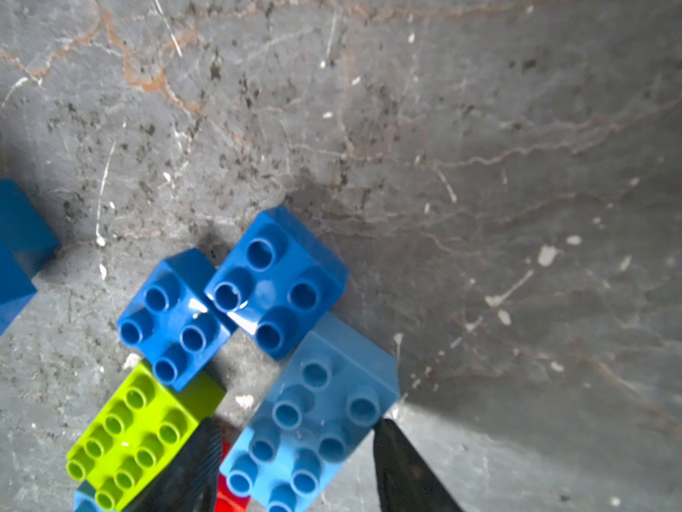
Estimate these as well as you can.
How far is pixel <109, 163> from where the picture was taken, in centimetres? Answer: 10 centimetres.
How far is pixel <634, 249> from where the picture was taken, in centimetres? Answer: 10 centimetres.
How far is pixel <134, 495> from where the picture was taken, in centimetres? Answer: 11 centimetres.
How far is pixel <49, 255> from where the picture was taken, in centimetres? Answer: 12 centimetres.
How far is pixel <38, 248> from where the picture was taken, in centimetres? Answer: 11 centimetres.
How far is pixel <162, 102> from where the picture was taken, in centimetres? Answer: 10 centimetres.
